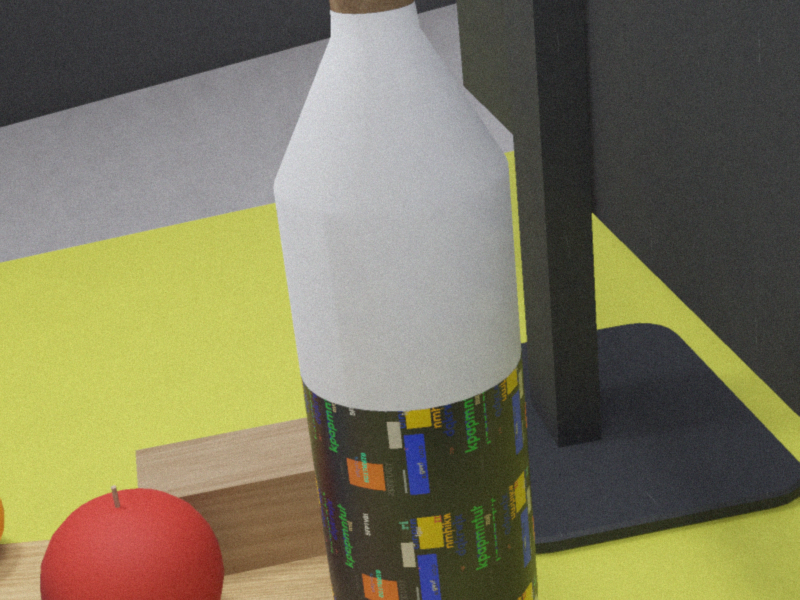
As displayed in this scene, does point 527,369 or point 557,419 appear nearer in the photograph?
point 557,419

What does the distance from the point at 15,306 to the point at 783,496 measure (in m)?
0.616

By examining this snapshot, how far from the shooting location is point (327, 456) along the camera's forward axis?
514mm

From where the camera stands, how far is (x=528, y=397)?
79.3 centimetres

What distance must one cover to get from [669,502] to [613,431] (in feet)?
0.256

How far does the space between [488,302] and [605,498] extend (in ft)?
0.782

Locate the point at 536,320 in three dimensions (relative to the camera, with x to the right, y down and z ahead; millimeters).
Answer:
(76, 11, 737)

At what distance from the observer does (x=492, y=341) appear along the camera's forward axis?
0.490 metres

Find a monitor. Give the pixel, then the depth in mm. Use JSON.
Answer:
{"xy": [691, 206], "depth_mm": 550}

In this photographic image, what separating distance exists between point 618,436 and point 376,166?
337mm

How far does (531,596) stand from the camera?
55.1 cm

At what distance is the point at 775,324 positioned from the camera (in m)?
0.488

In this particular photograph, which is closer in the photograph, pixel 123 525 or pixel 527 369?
pixel 123 525

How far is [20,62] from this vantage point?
388.1 cm

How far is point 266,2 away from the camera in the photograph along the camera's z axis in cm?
435.8

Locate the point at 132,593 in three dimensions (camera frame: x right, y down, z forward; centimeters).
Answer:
(-11.5, 12.6, 56.9)

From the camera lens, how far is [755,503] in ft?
2.211
